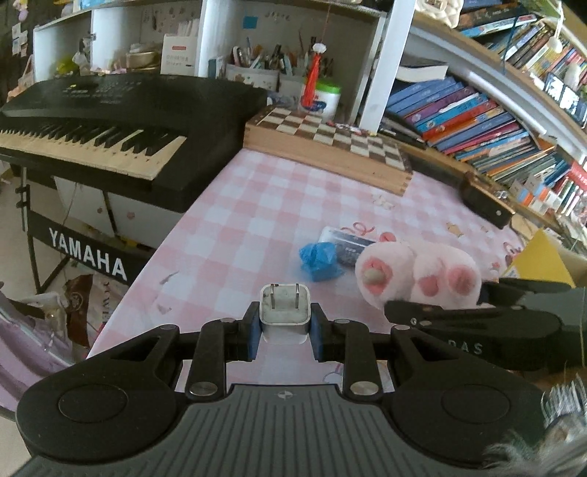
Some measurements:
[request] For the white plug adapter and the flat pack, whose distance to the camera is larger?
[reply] the flat pack
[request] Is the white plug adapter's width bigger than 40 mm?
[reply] nope
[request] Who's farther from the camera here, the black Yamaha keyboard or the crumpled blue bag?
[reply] the black Yamaha keyboard
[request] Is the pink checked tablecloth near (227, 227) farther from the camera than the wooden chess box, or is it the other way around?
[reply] the wooden chess box
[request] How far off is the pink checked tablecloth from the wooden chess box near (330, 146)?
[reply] ~220 mm
